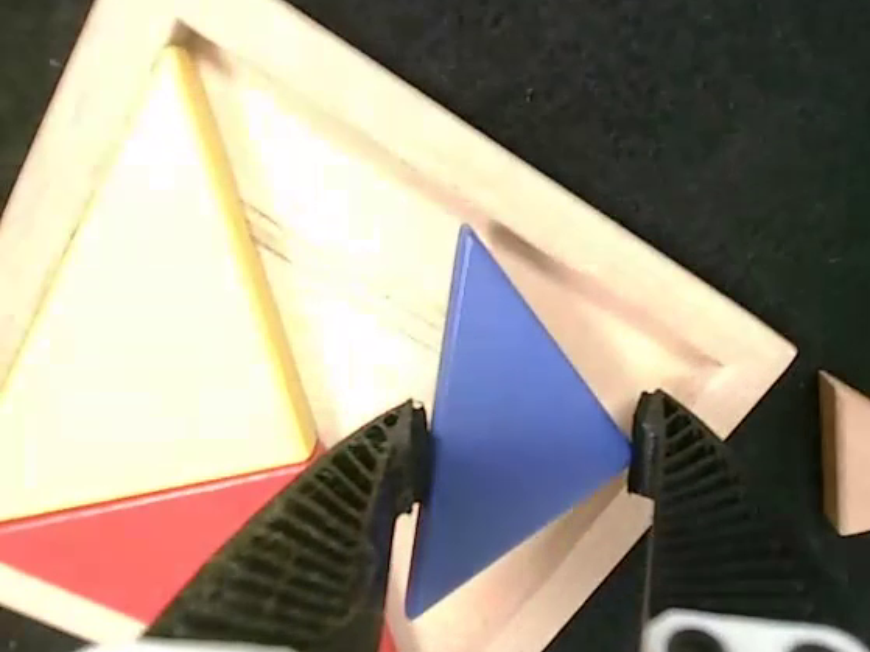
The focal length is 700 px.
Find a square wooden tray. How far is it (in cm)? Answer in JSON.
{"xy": [590, 262], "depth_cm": 12.2}
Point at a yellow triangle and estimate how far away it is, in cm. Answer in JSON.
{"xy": [140, 371], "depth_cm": 12.4}
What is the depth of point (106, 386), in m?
0.124
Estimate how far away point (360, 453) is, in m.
0.112
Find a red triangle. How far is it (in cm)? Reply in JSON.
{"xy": [140, 542], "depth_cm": 13.2}
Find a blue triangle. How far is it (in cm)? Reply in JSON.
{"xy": [508, 416], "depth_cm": 12.1}
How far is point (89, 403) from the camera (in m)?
0.125
